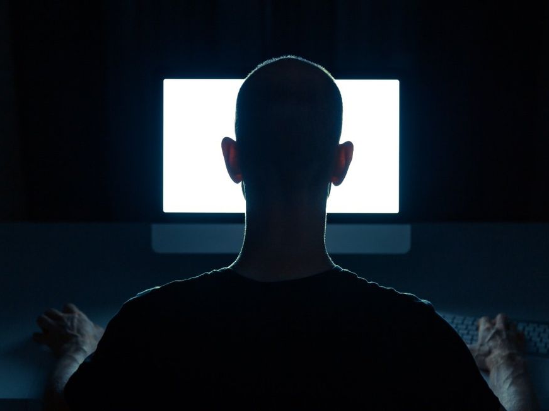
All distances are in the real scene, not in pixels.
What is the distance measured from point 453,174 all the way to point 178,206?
0.92 m

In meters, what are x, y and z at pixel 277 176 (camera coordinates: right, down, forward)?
(0.00, -0.03, 0.61)

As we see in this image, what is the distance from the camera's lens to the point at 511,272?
4.37 ft

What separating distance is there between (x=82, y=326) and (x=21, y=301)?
1.18 feet

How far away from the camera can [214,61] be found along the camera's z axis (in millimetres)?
1672

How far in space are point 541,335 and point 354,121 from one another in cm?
58

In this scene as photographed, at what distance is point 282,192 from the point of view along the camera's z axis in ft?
2.02

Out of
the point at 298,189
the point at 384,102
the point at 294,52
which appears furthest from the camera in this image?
the point at 294,52

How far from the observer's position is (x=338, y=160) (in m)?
0.66

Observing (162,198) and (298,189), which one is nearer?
(298,189)

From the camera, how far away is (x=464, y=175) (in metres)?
1.73

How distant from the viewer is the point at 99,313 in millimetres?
1184

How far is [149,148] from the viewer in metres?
1.74

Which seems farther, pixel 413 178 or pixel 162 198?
pixel 413 178

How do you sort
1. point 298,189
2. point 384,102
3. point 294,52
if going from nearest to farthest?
1. point 298,189
2. point 384,102
3. point 294,52

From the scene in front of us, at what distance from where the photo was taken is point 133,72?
1695mm

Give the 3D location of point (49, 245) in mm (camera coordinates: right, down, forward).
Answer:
(-557, 98, 1363)

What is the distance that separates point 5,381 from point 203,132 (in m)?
0.65

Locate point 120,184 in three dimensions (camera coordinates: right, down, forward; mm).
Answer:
(-482, -67, 1726)

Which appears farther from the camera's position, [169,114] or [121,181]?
[121,181]

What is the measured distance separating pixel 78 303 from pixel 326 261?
2.75 feet

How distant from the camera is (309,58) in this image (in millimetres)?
1684

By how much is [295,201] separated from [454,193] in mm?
1248
